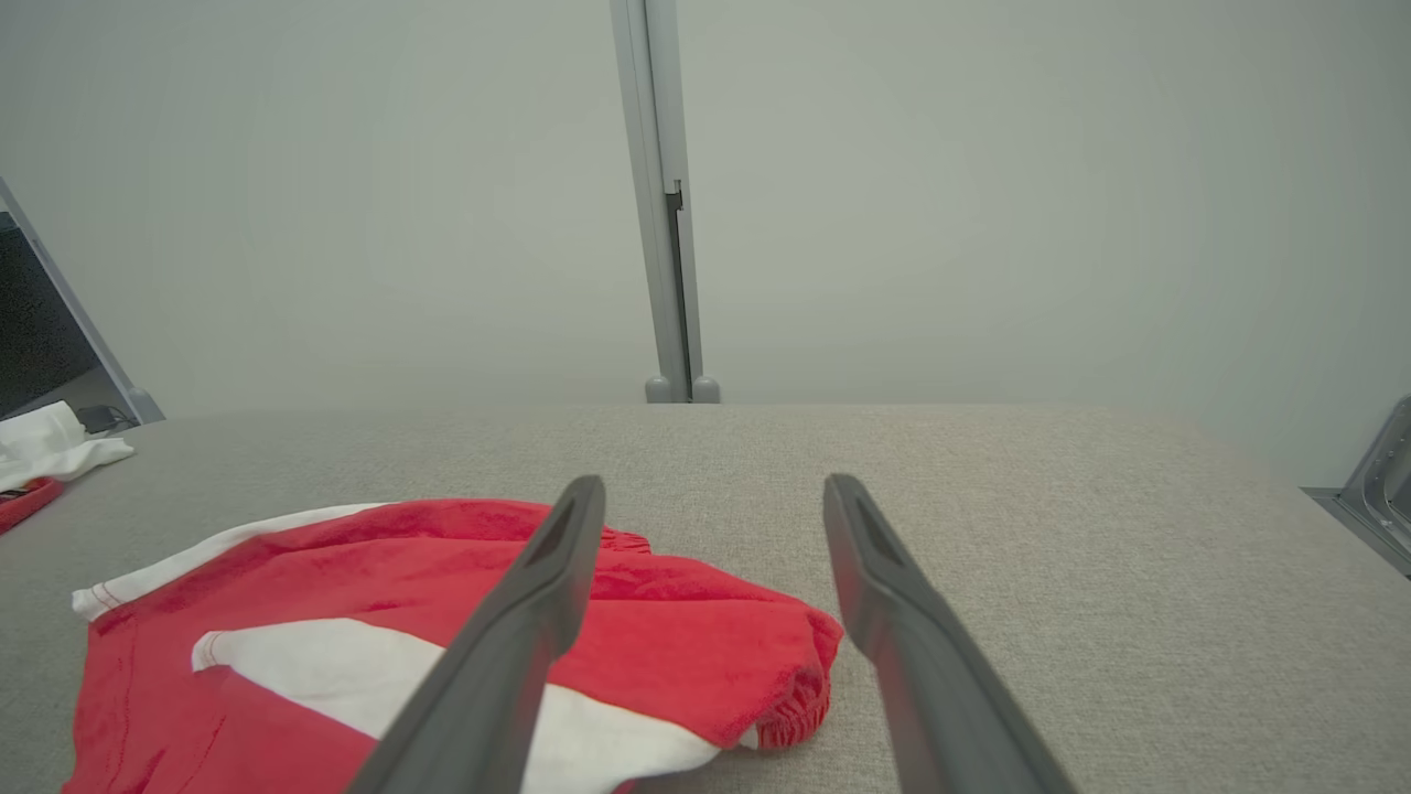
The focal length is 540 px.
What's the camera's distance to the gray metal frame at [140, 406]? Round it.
about 0.96 m
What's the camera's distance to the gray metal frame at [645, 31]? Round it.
about 0.58 m
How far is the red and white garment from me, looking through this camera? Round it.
about 0.22 m
